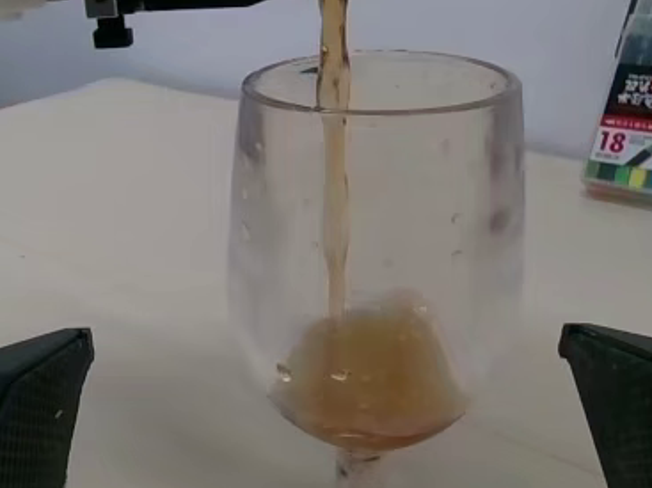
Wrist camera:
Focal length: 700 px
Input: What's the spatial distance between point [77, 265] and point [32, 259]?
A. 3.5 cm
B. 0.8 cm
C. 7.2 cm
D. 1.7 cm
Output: A
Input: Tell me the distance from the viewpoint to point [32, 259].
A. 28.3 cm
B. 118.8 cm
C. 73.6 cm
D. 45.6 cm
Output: D
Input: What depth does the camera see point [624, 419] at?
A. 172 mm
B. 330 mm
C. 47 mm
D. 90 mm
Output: D
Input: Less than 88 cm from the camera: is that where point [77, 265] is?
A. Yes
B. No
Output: A
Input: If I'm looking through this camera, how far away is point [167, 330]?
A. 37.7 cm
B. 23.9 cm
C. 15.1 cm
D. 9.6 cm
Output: A
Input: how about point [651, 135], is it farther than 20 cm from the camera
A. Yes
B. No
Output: A
